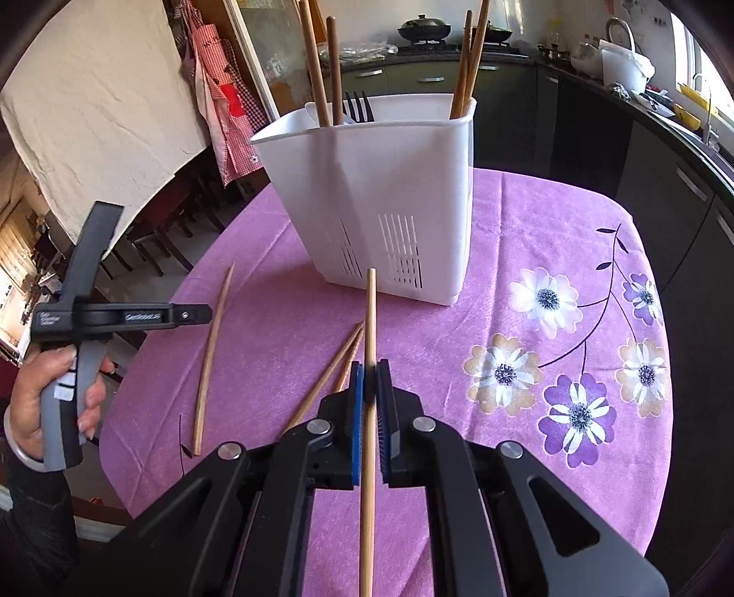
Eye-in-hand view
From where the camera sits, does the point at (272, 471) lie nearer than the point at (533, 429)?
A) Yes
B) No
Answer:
A)
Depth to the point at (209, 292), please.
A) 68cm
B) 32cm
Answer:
B)
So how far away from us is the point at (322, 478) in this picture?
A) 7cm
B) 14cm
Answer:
A)
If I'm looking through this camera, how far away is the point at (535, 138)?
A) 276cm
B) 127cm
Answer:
B)
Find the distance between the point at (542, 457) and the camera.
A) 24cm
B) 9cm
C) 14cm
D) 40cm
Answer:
C)
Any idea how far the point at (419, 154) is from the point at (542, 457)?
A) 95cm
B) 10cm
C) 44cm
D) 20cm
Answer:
D)
